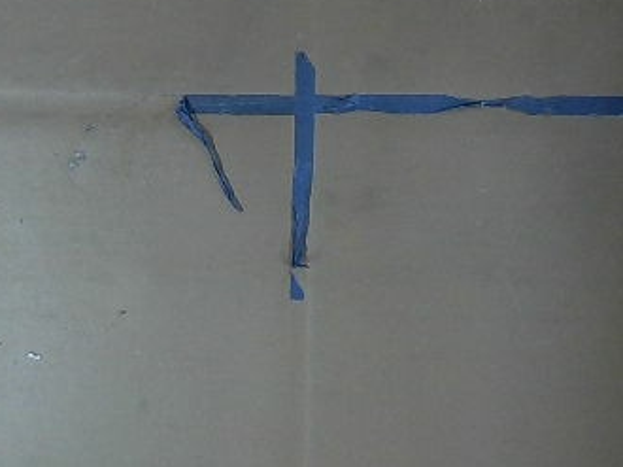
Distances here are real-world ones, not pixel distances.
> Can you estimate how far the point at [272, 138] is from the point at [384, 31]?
7.8 cm
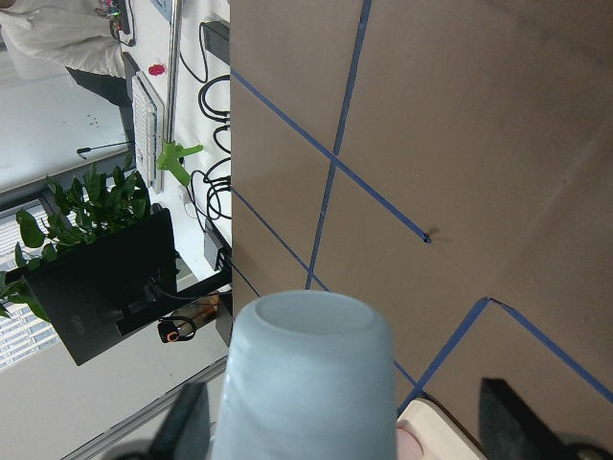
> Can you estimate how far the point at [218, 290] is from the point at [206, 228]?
17.7 cm
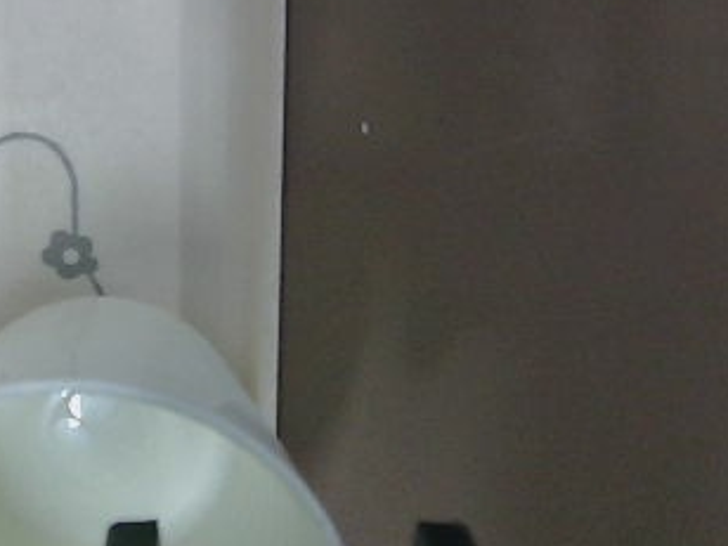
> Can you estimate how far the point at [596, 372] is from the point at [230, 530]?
8.2 cm
